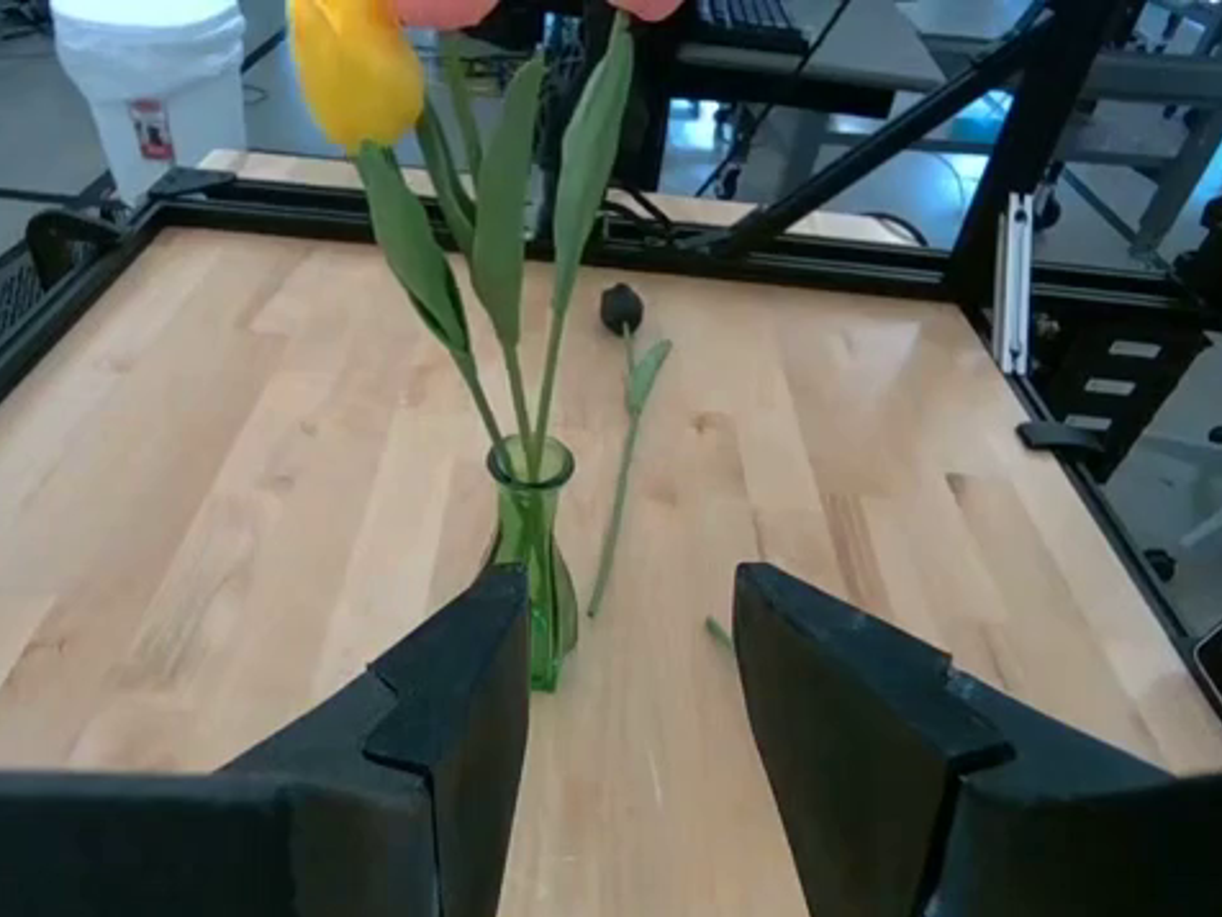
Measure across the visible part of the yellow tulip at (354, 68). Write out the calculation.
True size ≈ 3.0 cm
Edges: (300, 84), (413, 51)
Size in pixels = √((413 - 300)² + (84 - 51)²) = 118 px
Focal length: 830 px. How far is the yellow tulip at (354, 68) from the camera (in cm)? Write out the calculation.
Depth = focal length · true size / size in pixels = 830 · 3.0 / 118 = 21.1 cm
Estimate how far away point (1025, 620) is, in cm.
47.5
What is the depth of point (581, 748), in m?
0.389
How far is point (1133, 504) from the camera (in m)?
1.826
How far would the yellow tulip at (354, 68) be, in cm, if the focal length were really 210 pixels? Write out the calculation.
Depth = focal length · true size / size in pixels = 210 · 3.0 / 118 = 5.3 cm
